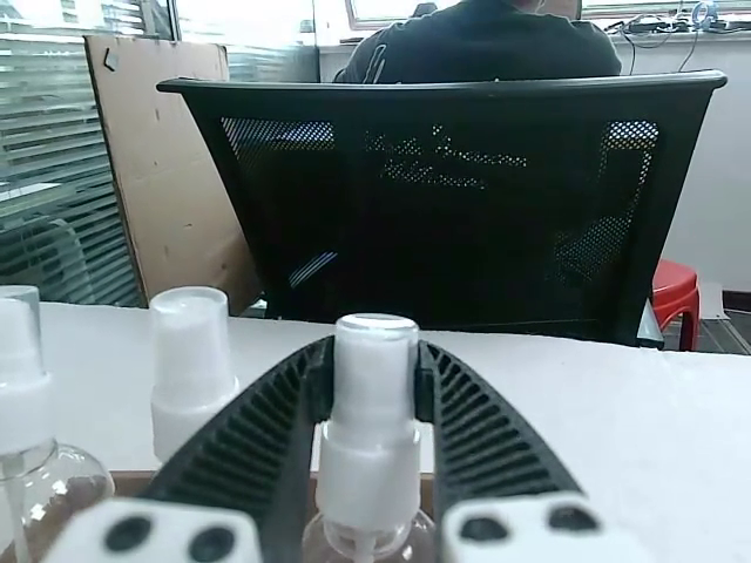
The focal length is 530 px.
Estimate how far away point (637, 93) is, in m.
0.36
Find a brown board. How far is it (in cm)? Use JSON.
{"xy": [185, 241], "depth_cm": 125.6}
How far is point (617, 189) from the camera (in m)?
0.45
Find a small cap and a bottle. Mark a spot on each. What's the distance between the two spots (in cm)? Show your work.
Small cap: pixel (25, 381), depth ~ 13.7 cm
Bottle: pixel (371, 521), depth ~ 13.3 cm
Gap across the image ~ 9.6 cm
Depth gap = 13.7 - 13.3 = 0.4 cm
Total distance = sqrt(gap across the image**2 + depth gap**2) = sqrt(9.6**2 + 0.4**2) = 9.6 cm
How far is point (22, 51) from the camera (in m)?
0.83
